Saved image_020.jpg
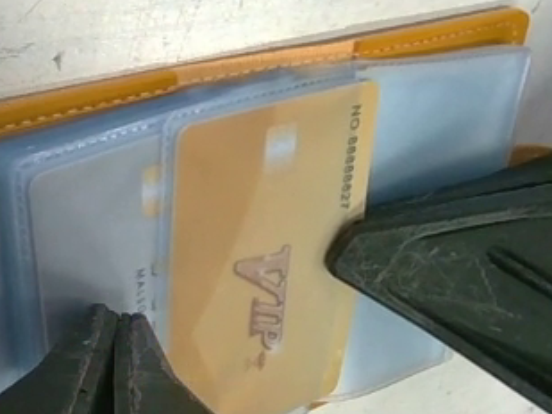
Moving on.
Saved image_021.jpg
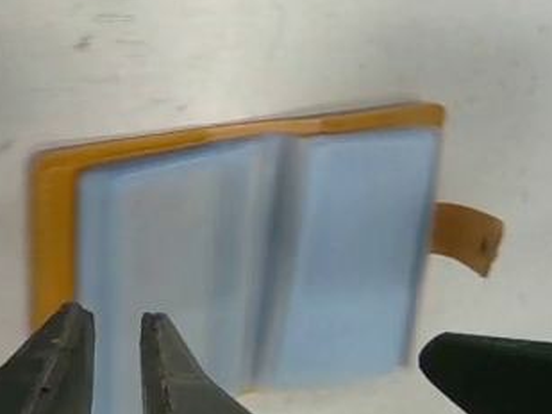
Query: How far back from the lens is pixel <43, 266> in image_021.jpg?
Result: 21.2 centimetres.
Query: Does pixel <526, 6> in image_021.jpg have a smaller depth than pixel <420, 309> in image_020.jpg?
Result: No.
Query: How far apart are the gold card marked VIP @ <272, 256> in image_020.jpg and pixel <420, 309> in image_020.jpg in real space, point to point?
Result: 4.0 centimetres.
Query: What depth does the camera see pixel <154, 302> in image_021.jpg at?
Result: 23.7 centimetres.
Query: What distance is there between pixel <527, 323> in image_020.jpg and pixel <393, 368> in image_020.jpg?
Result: 5.3 centimetres.
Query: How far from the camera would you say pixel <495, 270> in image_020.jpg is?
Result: 18.7 centimetres.
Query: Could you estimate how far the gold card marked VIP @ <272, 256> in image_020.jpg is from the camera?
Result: 17.3 centimetres.
